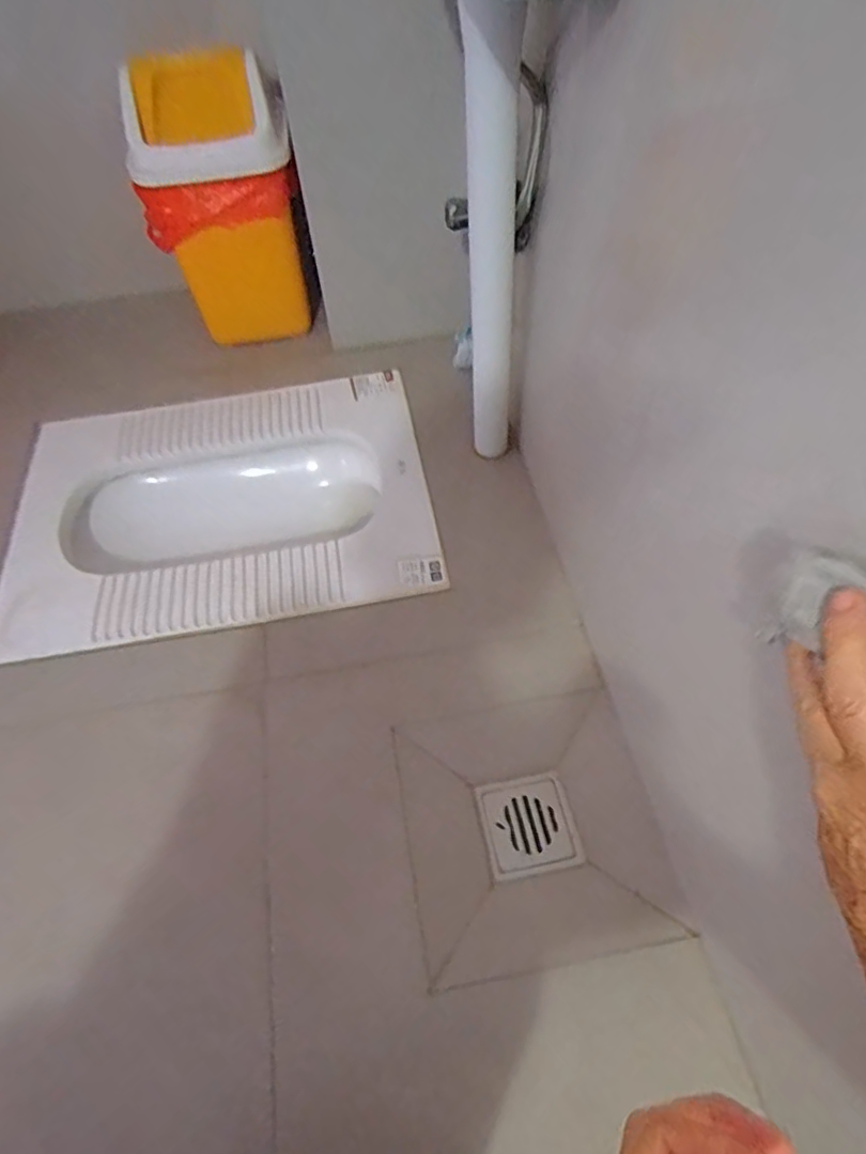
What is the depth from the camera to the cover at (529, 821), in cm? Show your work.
Edge pixels: (518, 779), (539, 873)
Real size across the line of sight ≈ 10.1 cm
Apparent size = √((539 − 518)² + (873 − 779)²) = 96 px
Focal length ≈ 620 px
Distance = focal length × real size ÷ apparent size = 620 × 10.1 ÷ 96 = 65.2 cm
